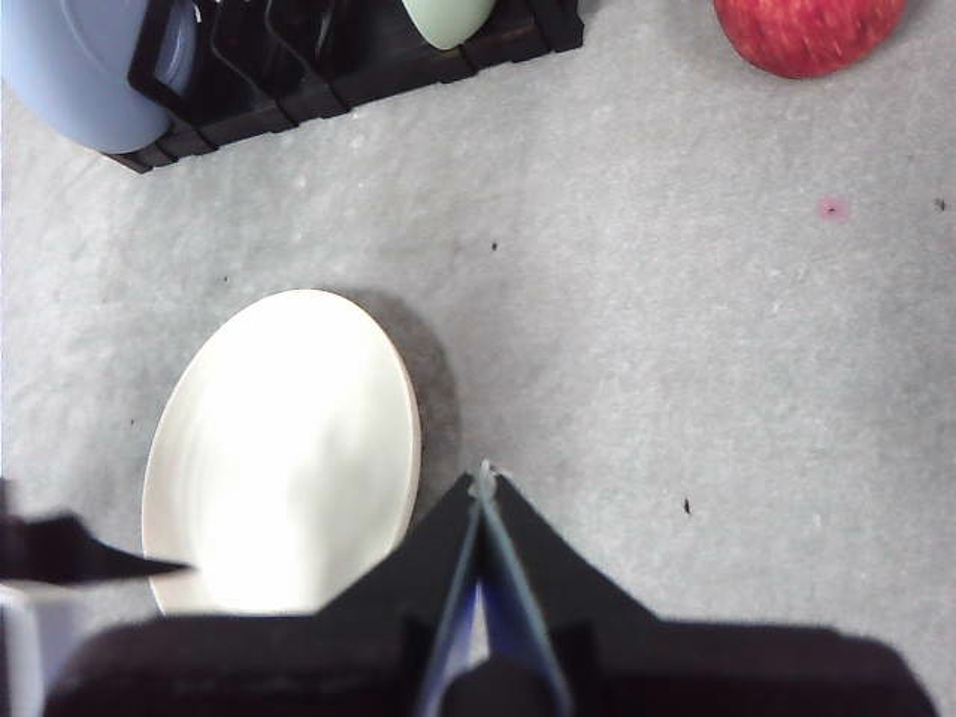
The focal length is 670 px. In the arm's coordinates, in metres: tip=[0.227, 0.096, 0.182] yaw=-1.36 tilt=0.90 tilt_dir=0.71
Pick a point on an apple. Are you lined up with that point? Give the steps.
Apple: pixel (808, 30)
Spot straight below the gripper: (716, 583)
Error right in the picture ~ 0.069 m
Error up in the picture ~ 0.192 m
Picture right, in the arm's axes = (cos(yaw), sin(yaw)) = (cos(-1.36), sin(-1.36)) = (0.209, -0.978)
Picture up, in the arm's axes = (-sin(yaw), cos(yaw)) = (0.978, 0.209)
Move = error right * picture right + error up * picture up = 0.069 * (0.209, -0.978) + 0.192 * (0.978, 0.209) = (0.202, -0.027) m
Goal = tip + move = (0.227, 0.096) + (0.202, -0.027) = (0.429, 0.069) m
Length of the move = sqrt(0.202**2 + (-0.027)**2) = 0.204 m
Lined up (within 0.02 m)? 0.204 >= 0.02, so no
